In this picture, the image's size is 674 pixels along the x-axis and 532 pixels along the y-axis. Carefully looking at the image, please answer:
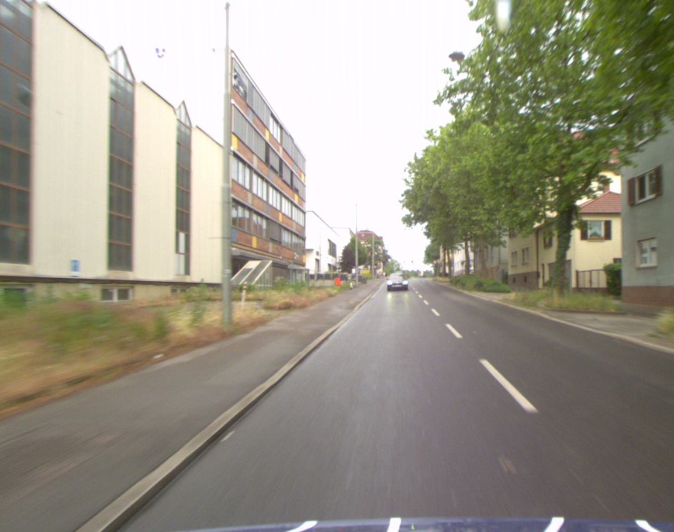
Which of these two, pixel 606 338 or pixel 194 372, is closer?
pixel 194 372

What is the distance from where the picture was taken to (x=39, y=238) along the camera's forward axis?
661 inches

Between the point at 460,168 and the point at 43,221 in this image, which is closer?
the point at 43,221

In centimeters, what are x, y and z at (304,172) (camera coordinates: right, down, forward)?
(-345, -1130, 5959)

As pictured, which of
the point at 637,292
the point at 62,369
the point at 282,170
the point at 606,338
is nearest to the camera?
the point at 62,369

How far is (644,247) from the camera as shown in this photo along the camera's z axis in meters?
21.6

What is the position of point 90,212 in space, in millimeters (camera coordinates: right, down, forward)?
(-8982, -1974, 19307)

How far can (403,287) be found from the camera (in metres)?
41.4

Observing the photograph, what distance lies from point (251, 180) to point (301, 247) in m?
18.4

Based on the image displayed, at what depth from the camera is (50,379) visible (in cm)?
680

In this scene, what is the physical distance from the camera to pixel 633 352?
858 centimetres

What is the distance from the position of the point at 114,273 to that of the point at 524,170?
686 inches

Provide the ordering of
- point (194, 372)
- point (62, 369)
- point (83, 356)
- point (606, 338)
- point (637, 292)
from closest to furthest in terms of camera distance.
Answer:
point (62, 369), point (83, 356), point (194, 372), point (606, 338), point (637, 292)

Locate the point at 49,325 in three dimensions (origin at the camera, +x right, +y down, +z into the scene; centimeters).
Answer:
(-428, 92, 791)

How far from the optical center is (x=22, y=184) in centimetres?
1628

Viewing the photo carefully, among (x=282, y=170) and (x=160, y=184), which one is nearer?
(x=160, y=184)

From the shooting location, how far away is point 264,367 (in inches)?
336

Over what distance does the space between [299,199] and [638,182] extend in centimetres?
3962

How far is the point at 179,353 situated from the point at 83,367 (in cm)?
209

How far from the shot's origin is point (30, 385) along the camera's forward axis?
6594mm

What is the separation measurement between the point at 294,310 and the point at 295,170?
3583 centimetres

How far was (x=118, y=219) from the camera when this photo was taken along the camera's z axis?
21.0 metres

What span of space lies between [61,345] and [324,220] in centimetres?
6756
